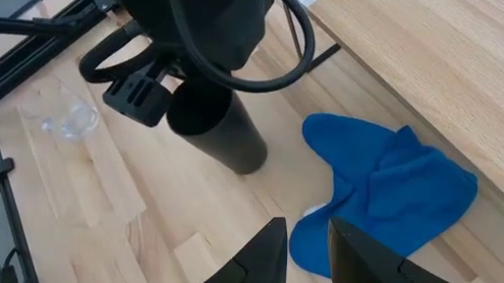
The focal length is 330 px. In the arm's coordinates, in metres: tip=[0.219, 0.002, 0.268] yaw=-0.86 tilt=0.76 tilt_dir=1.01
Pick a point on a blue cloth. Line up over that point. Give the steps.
Blue cloth: pixel (403, 190)
Going straight down, the gripper lands at: (360, 277)
Gap right in the image ≈ 0.055 m
Gap up in the image ≈ 0.088 m
Image right, in the arm's axes = (cos(yaw), sin(yaw)) = (cos(-0.86), sin(-0.86)) = (0.652, -0.758)
Image up, in the arm's axes = (-sin(yaw), cos(yaw)) = (0.758, 0.652)
Move = gap right × image right + gap up × image up = 0.055 × (0.652, -0.758) + 0.088 × (0.758, 0.652) = (0.103, 0.016) m
Goal = tip + move = (0.219, 0.002) + (0.103, 0.016) = (0.322, 0.018) m
Distance to move = √(0.103² + 0.016²) = 0.104 m
Lined up before the move (within 0.02 m)? 0.104 ≥ 0.02, so no
